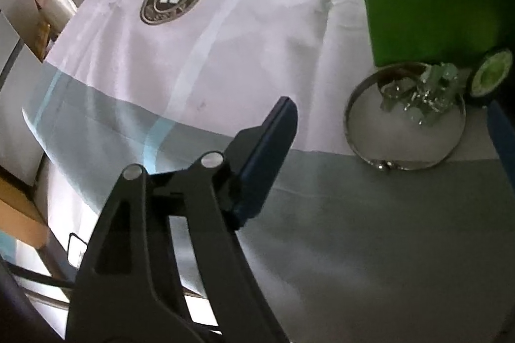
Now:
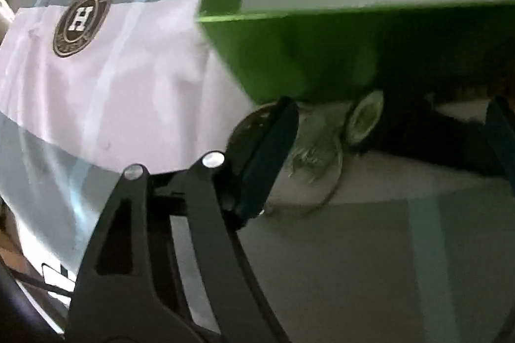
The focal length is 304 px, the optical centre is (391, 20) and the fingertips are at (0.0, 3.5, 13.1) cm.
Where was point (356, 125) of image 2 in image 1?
[481, 81]
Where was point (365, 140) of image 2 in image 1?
[492, 94]
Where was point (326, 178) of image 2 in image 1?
[448, 135]
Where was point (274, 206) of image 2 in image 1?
[394, 163]
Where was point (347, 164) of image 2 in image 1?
[469, 121]
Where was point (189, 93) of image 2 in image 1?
[305, 57]
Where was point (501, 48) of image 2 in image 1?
out of view
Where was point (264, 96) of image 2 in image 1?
[387, 58]
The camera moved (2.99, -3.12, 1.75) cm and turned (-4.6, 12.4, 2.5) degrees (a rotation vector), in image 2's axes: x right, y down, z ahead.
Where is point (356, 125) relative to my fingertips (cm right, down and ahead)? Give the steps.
Same point in image 1: (481, 81)
Lens distortion: small
With the camera's turn undone = (481, 81) rotated by (4.6, -12.4, -2.5) degrees = (414, 52)
Parallax in y = 52 - 125 = -73 px
Pixels from centre = 52 - 20 = 32 px
Depth = (focal length * move down - pixels from centre * move ahead) / parallax = (304 * (-3.12) - 32 * 1.75) / (-73) = (-948.48 - 56) / (-73) = -1004.48 / (-73) = 13.8 cm
Right of the camera: about -1.7 cm
Down from the camera: about 5.0 cm
From the fingertips = (right, down, depth) - fingertips = (-1.7, 5.0, 13.8) - (0.0, 3.5, 13.1) = (-1.7, 1.5, 0.7) cm
Is that point where the fingertips would close? maybe
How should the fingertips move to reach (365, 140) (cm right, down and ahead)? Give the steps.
Same point in image 1: (492, 94)
Lens distortion: small
With the camera's turn undone = (492, 94) rotated by (4.6, -12.4, -2.5) degrees = (424, 63)
Parallax in y = 63 - 140 = -77 px
Pixels from centre = 63 - 20 = 43 px
Depth = (focal length * move down - pixels from centre * move ahead) / parallax = (304 * (-3.12) - 43 * 1.75) / (-77) = (-948.48 - 75.25) / (-77) = -1023.73 / (-77) = 13.3 cm
Right of the camera: about -1.2 cm
Down from the camera: about 5.6 cm
From the fingertips = (right, down, depth) - fingertips = (-1.2, 5.6, 13.3) - (0.0, 3.5, 13.1) = (-1.2, 2.1, 0.2) cm
Is that point where the fingertips would close? no
